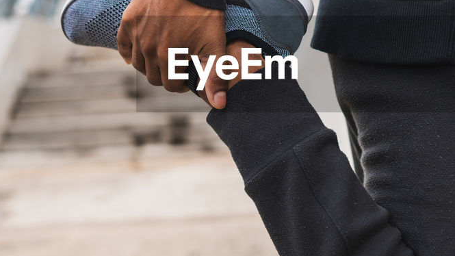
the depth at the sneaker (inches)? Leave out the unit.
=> 35.6
